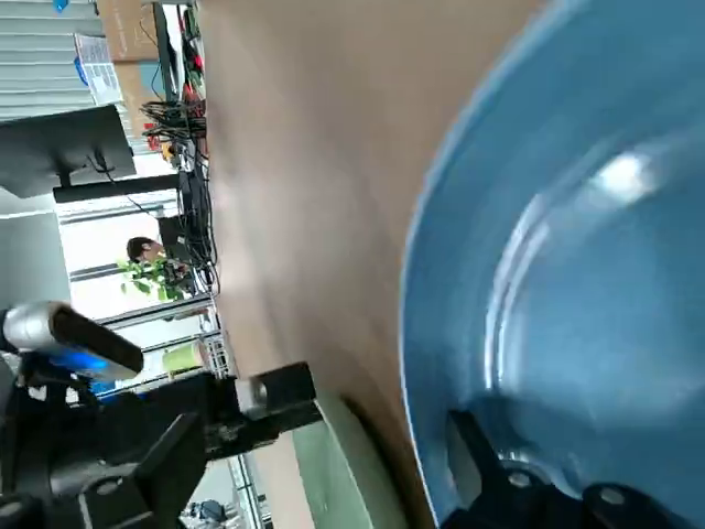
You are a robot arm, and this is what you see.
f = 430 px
Depth to point (x=177, y=435), please.
I'd say 12.1 cm.
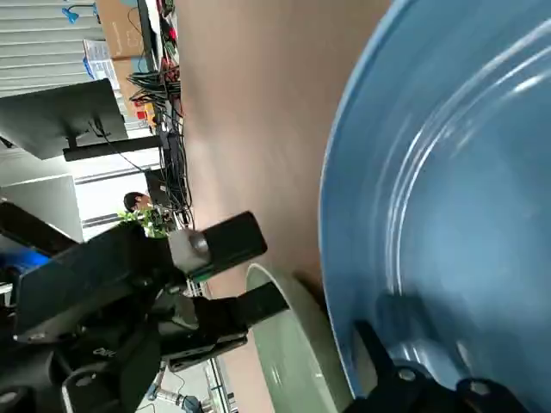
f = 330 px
Depth to point (x=182, y=103), please.
I'd say 68.1 cm.
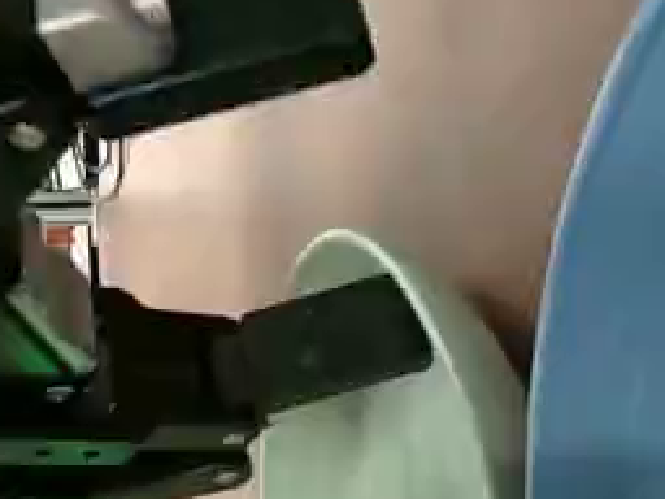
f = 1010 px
Depth to point (x=640, y=310), please.
I'd say 13.6 cm.
